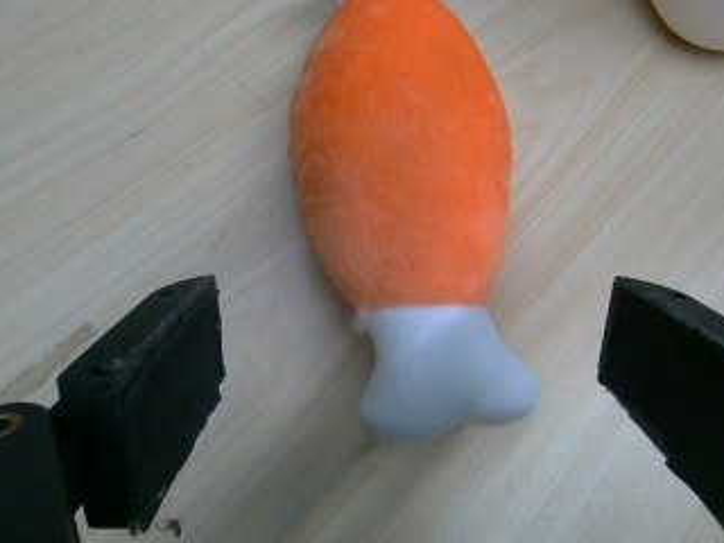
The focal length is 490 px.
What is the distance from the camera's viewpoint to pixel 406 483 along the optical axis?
15.6 centimetres

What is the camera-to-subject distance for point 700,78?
0.737 feet

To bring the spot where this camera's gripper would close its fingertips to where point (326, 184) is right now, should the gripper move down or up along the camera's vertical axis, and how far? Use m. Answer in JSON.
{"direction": "up", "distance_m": 0.034}

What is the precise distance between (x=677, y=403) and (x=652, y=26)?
0.757 ft

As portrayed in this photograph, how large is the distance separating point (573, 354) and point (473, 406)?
0.196 ft

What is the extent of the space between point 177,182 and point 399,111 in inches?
3.71

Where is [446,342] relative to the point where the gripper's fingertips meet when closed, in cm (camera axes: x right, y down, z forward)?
(1.2, 1.2, 2.2)

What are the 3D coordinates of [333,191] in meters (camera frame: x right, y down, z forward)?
(-0.008, -0.024, 0.145)

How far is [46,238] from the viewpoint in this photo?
0.179 metres

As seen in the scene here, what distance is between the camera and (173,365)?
2.99 inches

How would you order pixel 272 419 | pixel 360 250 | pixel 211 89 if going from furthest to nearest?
pixel 211 89, pixel 272 419, pixel 360 250

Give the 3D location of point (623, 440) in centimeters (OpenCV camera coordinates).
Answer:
(8.9, 5.7, 16.4)

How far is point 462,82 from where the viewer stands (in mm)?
154

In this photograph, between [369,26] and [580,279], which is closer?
[369,26]

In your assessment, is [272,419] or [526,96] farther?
[526,96]

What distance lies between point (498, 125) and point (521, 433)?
0.334 feet

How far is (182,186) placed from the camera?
18.9 cm

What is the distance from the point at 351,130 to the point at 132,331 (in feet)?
0.309

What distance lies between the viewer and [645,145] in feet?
0.685

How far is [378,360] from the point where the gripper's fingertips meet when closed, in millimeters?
32

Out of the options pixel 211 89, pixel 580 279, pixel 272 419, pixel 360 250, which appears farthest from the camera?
pixel 211 89

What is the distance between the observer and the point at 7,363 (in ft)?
0.533

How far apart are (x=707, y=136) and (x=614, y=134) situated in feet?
0.141

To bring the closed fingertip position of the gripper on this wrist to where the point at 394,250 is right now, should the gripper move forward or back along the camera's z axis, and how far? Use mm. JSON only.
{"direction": "forward", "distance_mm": 25}

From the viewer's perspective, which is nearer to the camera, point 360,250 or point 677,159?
point 360,250

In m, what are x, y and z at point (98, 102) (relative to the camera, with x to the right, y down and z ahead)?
(-0.108, -0.069, 0.201)

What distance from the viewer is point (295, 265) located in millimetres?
180
